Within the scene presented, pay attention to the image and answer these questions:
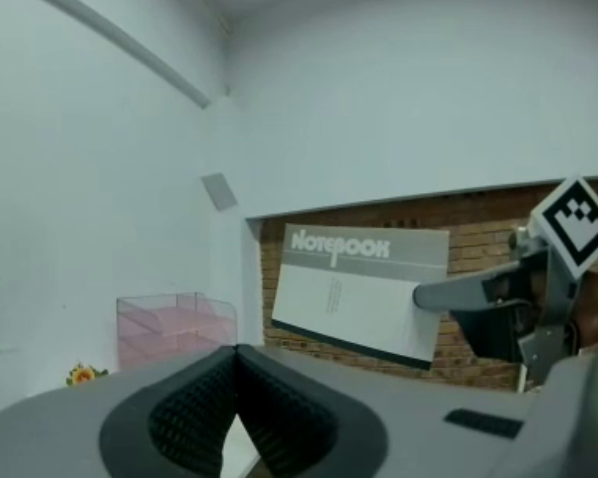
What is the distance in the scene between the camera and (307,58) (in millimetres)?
1237

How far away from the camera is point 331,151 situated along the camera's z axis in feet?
3.82

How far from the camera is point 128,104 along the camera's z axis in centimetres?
72.0

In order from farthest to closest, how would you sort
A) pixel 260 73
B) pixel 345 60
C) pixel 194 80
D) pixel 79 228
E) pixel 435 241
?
pixel 260 73 > pixel 345 60 > pixel 194 80 > pixel 79 228 > pixel 435 241

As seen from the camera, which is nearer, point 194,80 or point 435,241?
point 435,241

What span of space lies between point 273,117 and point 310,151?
0.32 meters

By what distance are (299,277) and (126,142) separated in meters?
0.88

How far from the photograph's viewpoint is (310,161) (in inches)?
46.81

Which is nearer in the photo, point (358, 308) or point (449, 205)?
point (358, 308)

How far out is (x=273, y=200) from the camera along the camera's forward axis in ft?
4.01

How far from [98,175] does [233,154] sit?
0.73 metres

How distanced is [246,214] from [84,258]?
2.730ft

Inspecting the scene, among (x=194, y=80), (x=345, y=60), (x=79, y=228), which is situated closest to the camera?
(x=79, y=228)

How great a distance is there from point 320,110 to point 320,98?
8.2 cm

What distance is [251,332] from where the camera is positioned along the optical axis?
4.060 ft

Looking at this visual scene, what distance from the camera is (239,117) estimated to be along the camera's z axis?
1.31 m

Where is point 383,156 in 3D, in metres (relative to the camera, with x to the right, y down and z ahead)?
(0.403, -0.381, 1.100)

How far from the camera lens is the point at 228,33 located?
141.2 cm

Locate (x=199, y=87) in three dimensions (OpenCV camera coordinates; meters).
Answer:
(-0.505, -0.845, 1.085)

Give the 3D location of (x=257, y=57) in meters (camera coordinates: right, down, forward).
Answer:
(-0.214, -1.203, 1.330)

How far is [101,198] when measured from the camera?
0.62 meters

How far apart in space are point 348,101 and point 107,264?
1324mm

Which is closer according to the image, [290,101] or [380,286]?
[380,286]
